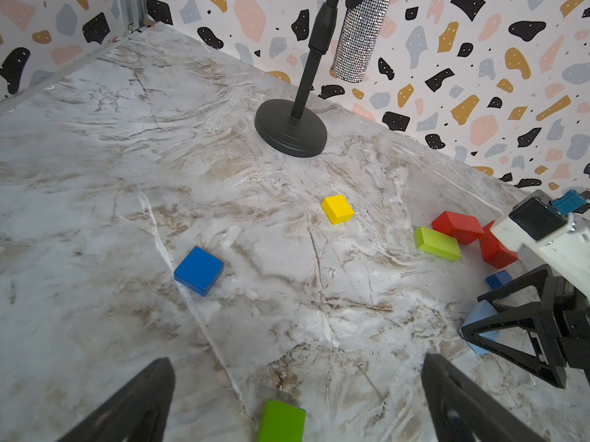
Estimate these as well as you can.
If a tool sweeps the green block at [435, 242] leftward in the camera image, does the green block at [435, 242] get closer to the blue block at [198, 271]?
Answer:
yes
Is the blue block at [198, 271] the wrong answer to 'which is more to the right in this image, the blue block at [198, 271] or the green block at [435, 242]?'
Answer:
yes
